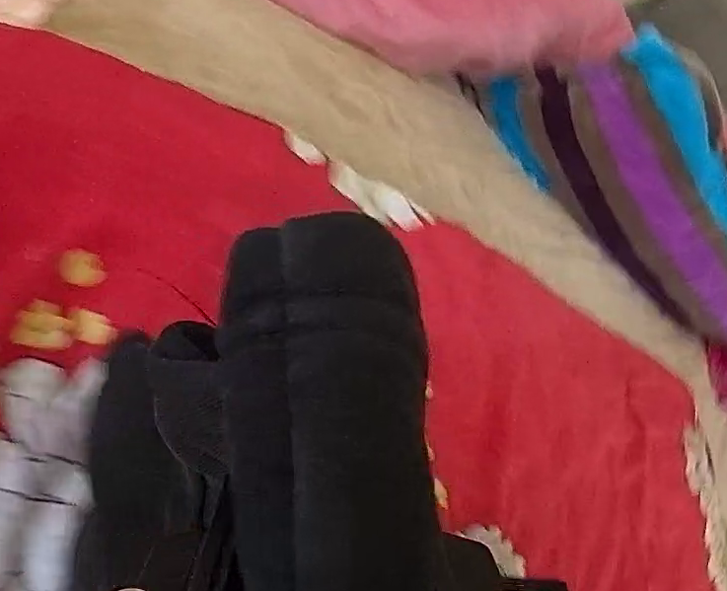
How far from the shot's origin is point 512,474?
1.235 ft

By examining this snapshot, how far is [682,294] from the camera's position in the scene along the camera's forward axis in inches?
30.36

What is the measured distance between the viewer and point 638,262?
757 millimetres

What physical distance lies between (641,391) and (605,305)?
13.6cm

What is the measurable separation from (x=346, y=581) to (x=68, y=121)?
0.987 ft

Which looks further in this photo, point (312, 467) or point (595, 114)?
point (595, 114)

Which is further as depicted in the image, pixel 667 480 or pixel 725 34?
pixel 725 34

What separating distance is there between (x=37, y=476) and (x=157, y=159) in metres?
0.19

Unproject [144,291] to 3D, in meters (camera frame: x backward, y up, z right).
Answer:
(-0.279, 0.003, -0.105)

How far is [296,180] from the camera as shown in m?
0.40

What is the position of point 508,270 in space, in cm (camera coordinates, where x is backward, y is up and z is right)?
(-51.6, 2.2, 12.5)

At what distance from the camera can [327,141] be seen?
49.3 centimetres

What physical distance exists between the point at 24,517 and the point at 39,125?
0.649 feet

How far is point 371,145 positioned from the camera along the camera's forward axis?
535mm

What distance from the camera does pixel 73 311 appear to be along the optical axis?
25.1 cm

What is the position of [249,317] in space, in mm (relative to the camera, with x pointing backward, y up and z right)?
(-100, -4, -19)

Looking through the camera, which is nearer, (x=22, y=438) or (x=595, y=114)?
(x=22, y=438)

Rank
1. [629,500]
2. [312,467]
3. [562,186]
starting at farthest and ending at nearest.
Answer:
[562,186] → [629,500] → [312,467]

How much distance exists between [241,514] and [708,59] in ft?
6.33

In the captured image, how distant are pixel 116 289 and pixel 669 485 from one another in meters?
0.52

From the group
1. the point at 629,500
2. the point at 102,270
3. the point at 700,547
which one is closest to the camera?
the point at 102,270

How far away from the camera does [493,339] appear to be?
437 mm

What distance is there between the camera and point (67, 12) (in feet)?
1.28
